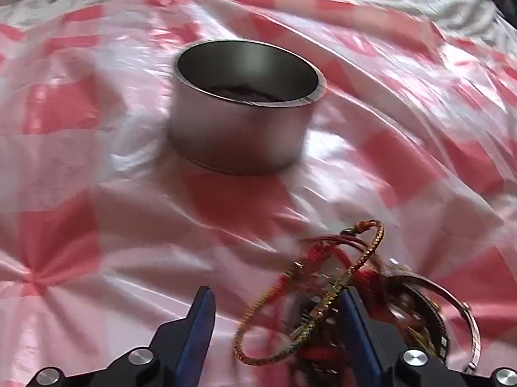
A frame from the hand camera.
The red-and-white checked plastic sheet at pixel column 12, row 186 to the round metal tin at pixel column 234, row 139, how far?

The red-and-white checked plastic sheet at pixel column 12, row 186 and the round metal tin at pixel column 234, row 139 are 14.1 cm apart.

